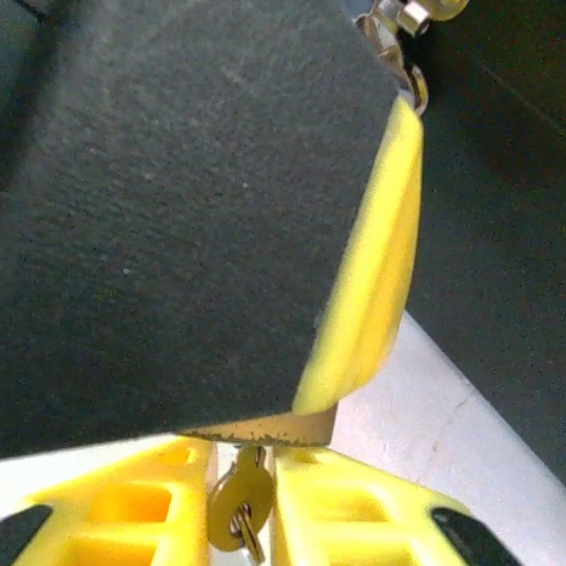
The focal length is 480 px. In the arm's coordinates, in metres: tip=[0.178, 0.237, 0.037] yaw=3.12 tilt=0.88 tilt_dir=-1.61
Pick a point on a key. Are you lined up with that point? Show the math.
Key: at (238, 504)
Going straight down, the gripper lands at: (241, 456)
Offset right in the image ~ -0.001 m
Offset up in the image ~ -0.009 m
Image right, in the arm's axes = (cos(yaw), sin(yaw)) = (cos(3.12), sin(3.12)) = (-1.000, 0.022)
Image up, in the arm's axes = (-sin(yaw), cos(yaw)) = (-0.022, -1.000)
Move = offset right * image right + offset up * image up = -0.001 * (-1.000, 0.022) + (-0.009) * (-0.022, -1.000) = (0.001, 0.009) m
New position = tip + move = (0.178, 0.237) + (0.001, 0.009) = (0.179, 0.246) m
Length of the move = sqrt(0.001**2 + 0.009**2) = 0.009 m
Lined up (within 0.02 m)? 0.009 < 0.02, so yes
